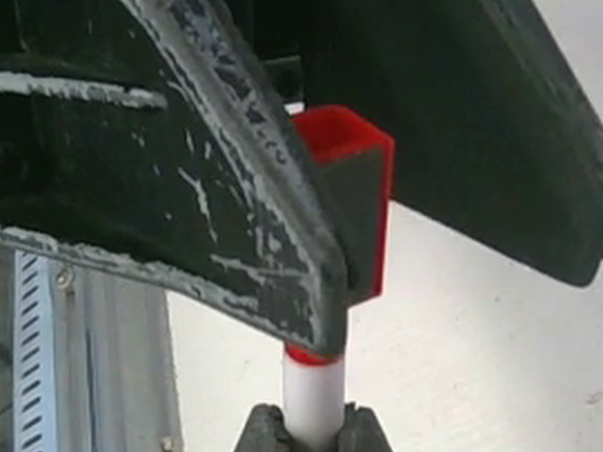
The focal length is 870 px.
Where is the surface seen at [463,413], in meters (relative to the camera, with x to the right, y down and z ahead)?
(0.062, 0.071, 0.324)

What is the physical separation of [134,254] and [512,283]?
240mm

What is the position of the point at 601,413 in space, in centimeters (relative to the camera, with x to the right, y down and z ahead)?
(10.4, 6.5, 29.2)

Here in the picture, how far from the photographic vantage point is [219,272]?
10.6cm

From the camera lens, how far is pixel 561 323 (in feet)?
1.036

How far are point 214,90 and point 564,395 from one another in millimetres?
243

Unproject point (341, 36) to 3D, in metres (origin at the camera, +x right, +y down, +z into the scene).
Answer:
(0.007, -0.031, 0.147)

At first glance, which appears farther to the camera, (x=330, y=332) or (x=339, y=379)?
(x=339, y=379)

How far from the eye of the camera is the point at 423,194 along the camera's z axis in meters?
0.138

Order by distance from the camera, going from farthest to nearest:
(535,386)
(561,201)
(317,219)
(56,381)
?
(56,381), (535,386), (561,201), (317,219)

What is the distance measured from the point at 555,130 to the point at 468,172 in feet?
0.058

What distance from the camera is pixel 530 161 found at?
0.384 feet

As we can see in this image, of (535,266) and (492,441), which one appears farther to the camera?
(492,441)

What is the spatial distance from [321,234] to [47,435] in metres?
0.419

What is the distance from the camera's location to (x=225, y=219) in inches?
3.98

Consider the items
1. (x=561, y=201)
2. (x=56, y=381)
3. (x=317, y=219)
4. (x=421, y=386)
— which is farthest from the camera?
(x=56, y=381)

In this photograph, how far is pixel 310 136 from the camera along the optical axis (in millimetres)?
113

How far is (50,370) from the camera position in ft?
1.608

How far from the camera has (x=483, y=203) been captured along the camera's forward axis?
12.6 centimetres

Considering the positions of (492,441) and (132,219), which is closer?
(132,219)

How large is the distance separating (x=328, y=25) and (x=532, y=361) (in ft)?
0.664

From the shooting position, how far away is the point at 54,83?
12.3 cm
